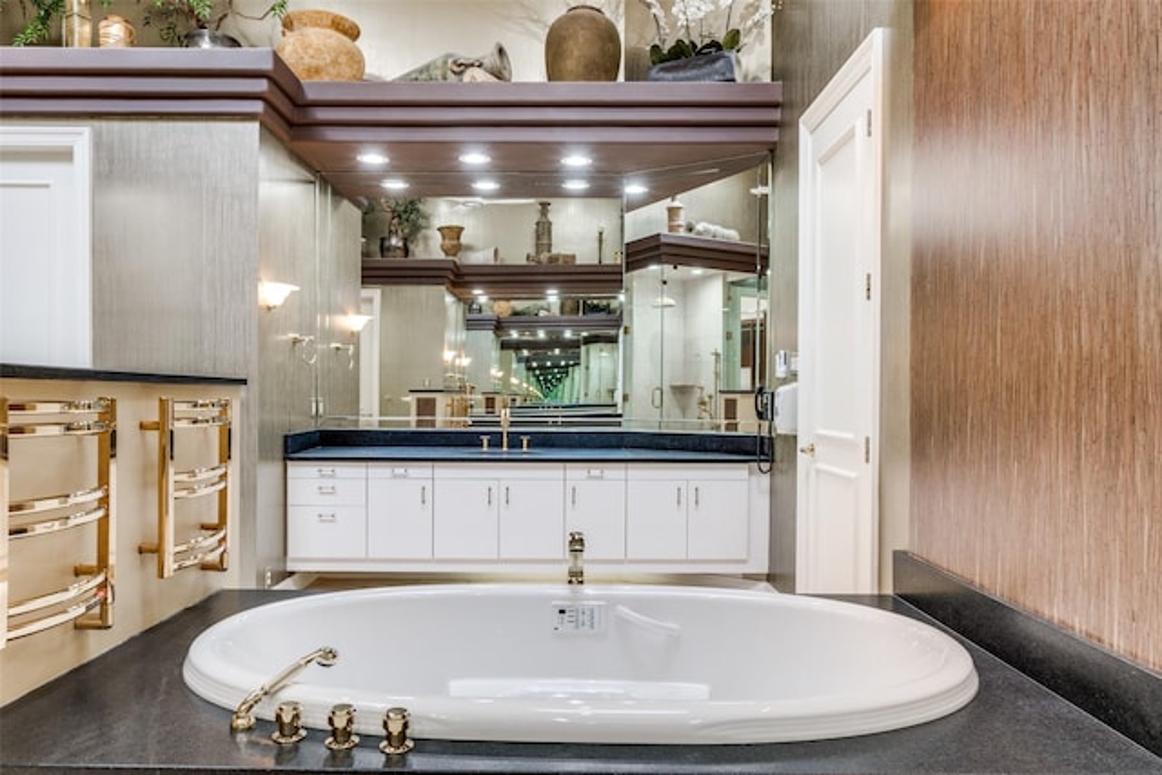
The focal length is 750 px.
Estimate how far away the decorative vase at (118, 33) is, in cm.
369.1
